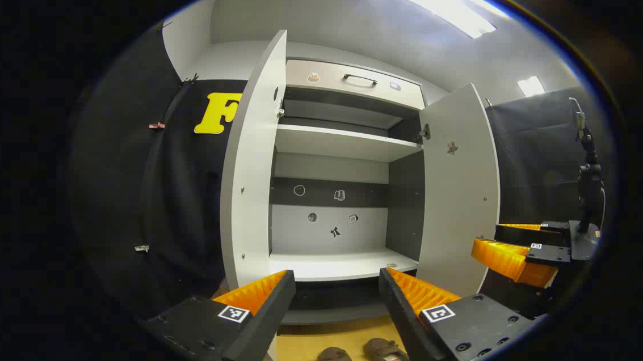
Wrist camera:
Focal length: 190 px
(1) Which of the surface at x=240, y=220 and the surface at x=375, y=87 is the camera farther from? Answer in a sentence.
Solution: That's the surface at x=375, y=87.
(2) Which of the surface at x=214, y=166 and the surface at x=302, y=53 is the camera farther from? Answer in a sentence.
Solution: That's the surface at x=302, y=53.
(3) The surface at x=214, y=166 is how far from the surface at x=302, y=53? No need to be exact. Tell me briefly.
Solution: About 713 millimetres apart.
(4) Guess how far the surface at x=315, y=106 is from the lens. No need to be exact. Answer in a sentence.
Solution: The depth is 278 millimetres.
